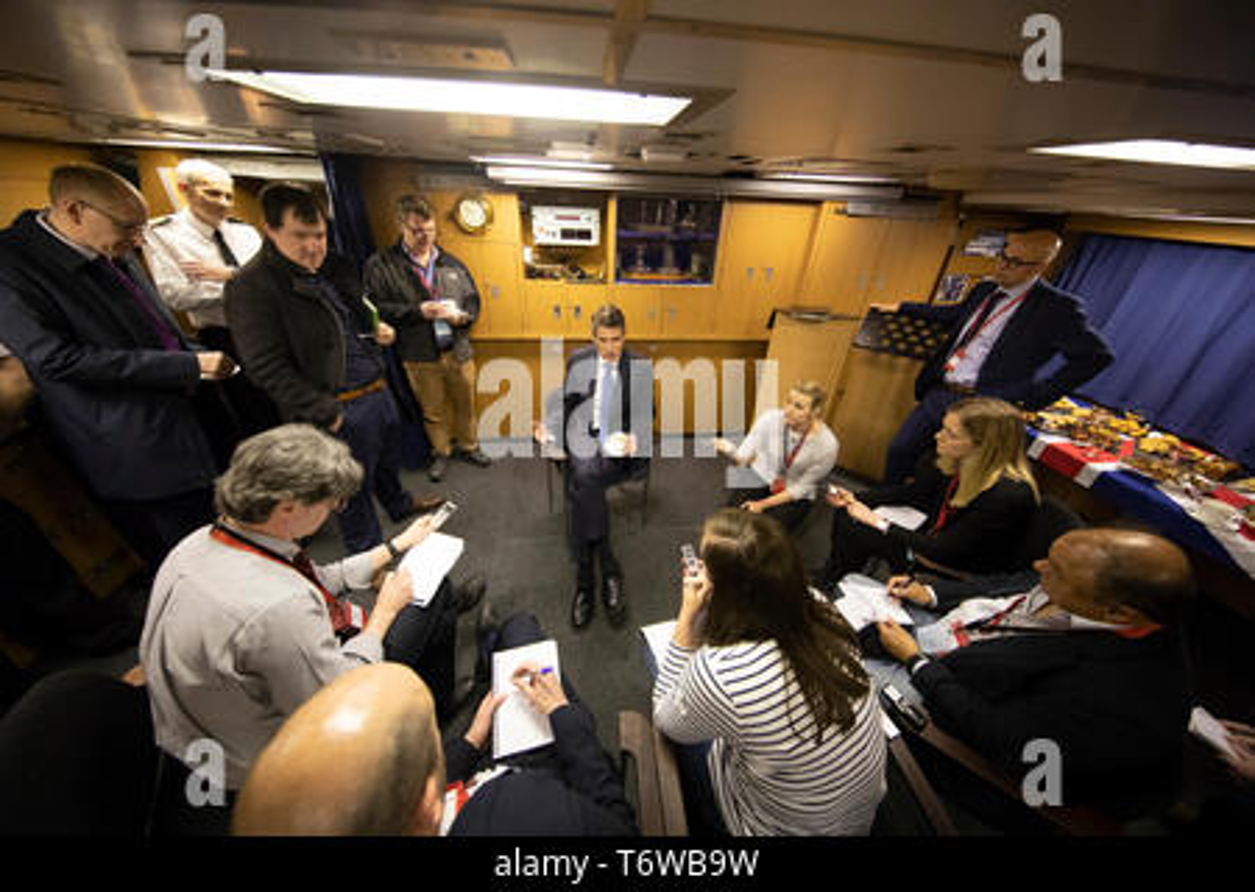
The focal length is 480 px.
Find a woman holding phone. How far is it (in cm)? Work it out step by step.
Pixel: (768, 692)
Edges: (718, 514), (810, 834)
Apparent size = √((810 − 718)² + (834 − 514)²) = 333 px
Physical size ≈ 73.6 cm
Depth = focal length × physical size ÷ apparent size = 480 × 73.6 ÷ 333 = 106.1 cm
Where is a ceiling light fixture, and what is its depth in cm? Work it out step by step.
Pixel: (461, 98)
Edges: (210, 76), (679, 110)
Apparent size = √((679 − 210)² + (110 − 76)²) = 470 px
Physical size ≈ 116.3 cm
Depth = focal length × physical size ÷ apparent size = 480 × 116.3 ÷ 470 = 118.8 cm
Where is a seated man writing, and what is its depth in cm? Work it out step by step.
Pixel: (277, 609)
Edges: (171, 806), (361, 469)
Apparent size = √((361 − 171)² + (806 − 469)²) = 387 px
Physical size ≈ 86.2 cm
Depth = focal length × physical size ÷ apparent size = 480 × 86.2 ÷ 387 = 106.9 cm
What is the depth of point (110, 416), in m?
1.668
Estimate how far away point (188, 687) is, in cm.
101.3
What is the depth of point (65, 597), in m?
1.801
